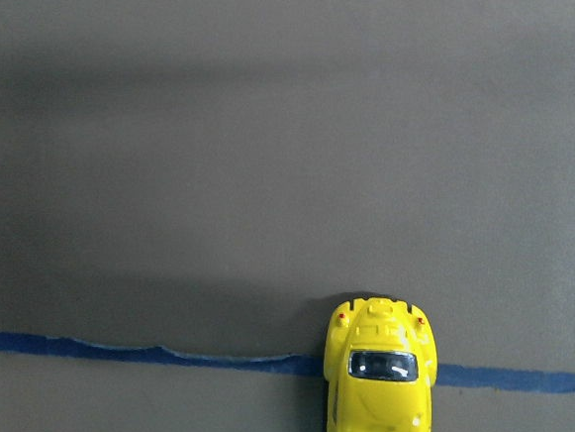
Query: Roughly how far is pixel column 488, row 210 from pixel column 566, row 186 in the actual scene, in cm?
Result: 3.4
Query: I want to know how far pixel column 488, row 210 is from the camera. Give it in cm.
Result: 20.0
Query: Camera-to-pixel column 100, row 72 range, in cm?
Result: 22.2
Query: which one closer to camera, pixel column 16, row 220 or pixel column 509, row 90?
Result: pixel column 509, row 90
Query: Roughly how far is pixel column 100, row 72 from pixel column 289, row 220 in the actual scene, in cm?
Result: 11.6
